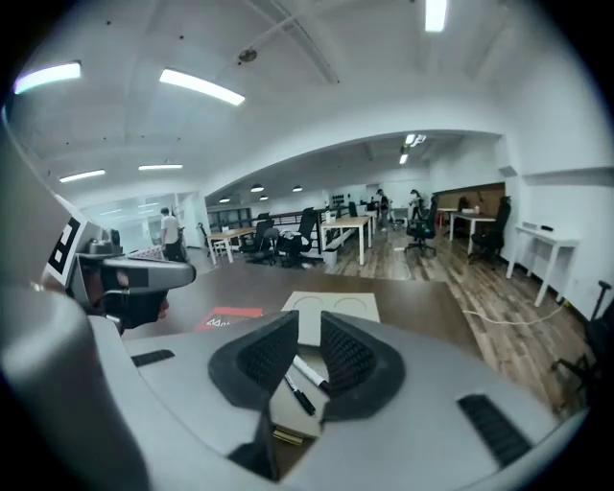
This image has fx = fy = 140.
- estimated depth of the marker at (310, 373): 0.20 metres
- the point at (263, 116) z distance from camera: 2.50 metres
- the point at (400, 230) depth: 4.41 metres
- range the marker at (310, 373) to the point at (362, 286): 0.35 metres
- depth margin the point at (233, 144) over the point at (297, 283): 2.52 metres
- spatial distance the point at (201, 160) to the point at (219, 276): 5.26 metres
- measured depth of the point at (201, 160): 3.78 metres
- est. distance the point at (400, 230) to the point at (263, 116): 5.07 metres
